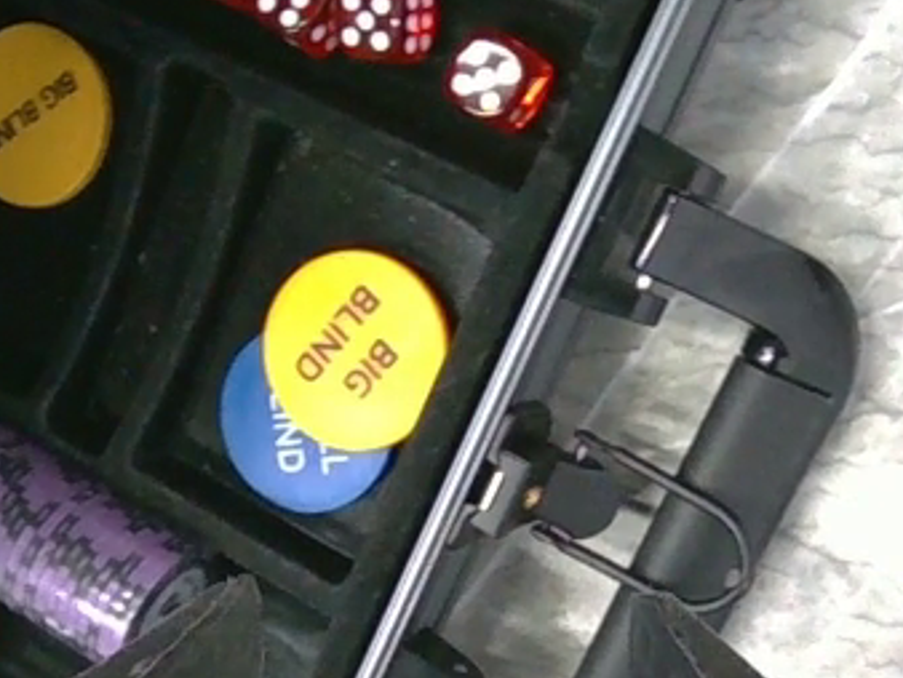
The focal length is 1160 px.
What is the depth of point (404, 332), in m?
0.275
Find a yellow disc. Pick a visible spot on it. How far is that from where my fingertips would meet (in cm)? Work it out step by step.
Where the fingertips would meet: at (438, 610), depth ≈ 14.9 cm
Yellow disc: at (33, 89), depth ≈ 30.5 cm
Ahead = object depth - fingertip depth = 30.5 - 14.9 = 15.6 cm
Right of the fingertips ≈ -11.3 cm
Down from the fingertips ≈ -11.8 cm
Distance = sqrt(ahead^2 + right^2 + down^2) = sqrt(15.6^2 + (-11.3)^2 + (-11.8)^2) = 22.6 cm
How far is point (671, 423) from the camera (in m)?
0.276
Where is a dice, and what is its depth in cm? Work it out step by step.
Location: (498, 76)
Edge pixels: (482, 118), (520, 42)
Size in pixels = sqrt((520 - 482)^2 + (118 - 42)^2) = 85 px
Actual size ≈ 1.8 cm
Depth = focal length * actual size / size in pixels = 1160 * 1.8 / 85 = 24.6 cm
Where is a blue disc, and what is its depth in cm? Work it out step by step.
Location: (308, 476)
Edge pixels: (224, 387), (356, 499)
Size in pixels = sqrt((356 - 224)^2 + (499 - 387)^2) = 173 px
Actual size ≈ 4.6 cm
Depth = focal length * actual size / size in pixels = 1160 * 4.6 / 173 = 30.8 cm
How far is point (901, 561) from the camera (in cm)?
26.4
